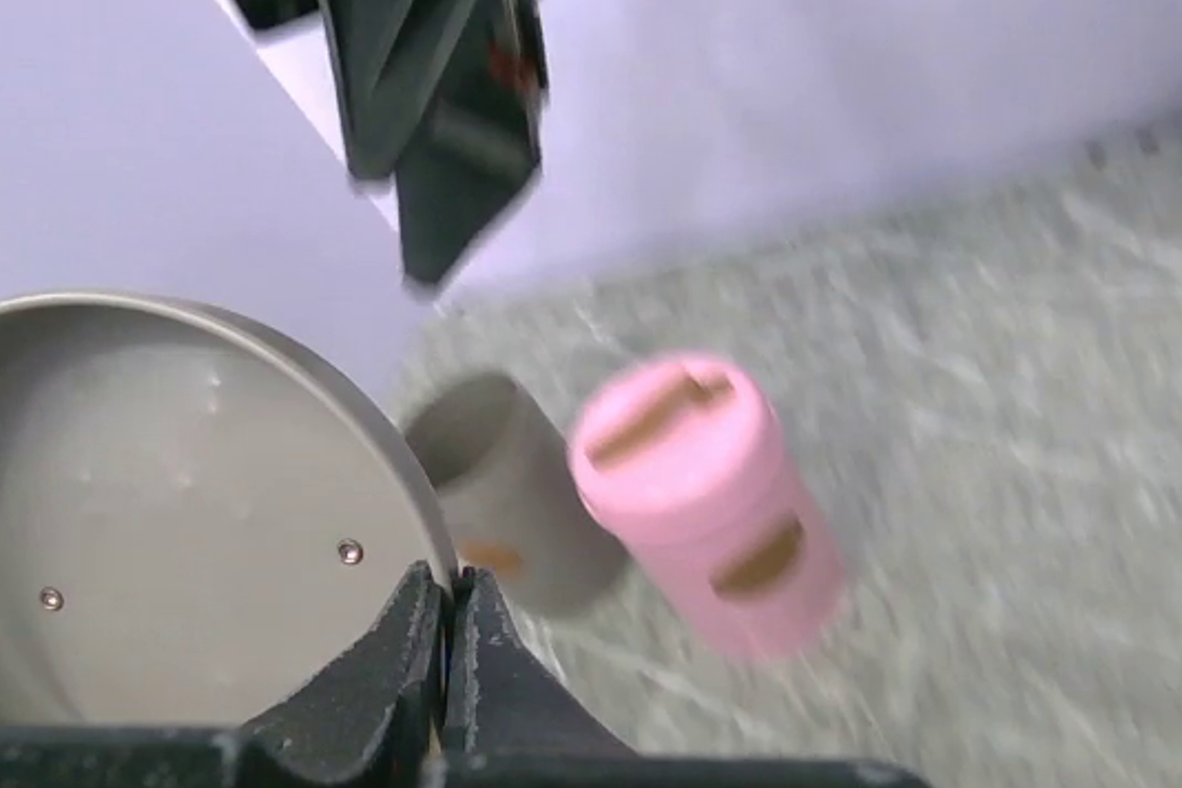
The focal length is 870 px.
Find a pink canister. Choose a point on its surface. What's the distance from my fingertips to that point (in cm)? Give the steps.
Where the fingertips would meet: pixel (458, 587), depth ≈ 14.9 cm
Pink canister: pixel (680, 461), depth ≈ 42.6 cm
Ahead = object depth − fingertip depth = 42.6 − 14.9 = 27.7 cm
Right of the fingertips ≈ 9.8 cm
Down from the fingertips ≈ -2.9 cm
Straight-line distance = √(ahead² + right² + down²) = √(27.7² + 9.8² + (-2.9)²) = 29.5 cm
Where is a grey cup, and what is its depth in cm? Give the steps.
Pixel: (543, 561)
Edges: (450, 385), (574, 612)
Apparent span = √((574 − 450)² + (612 − 385)²) = 259 px
True span ≈ 17.9 cm
Distance = focal length × true span / apparent span = 870 × 17.9 / 259 = 60.1 cm
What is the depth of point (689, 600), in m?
0.482
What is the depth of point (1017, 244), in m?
0.603
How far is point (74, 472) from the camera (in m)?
0.162
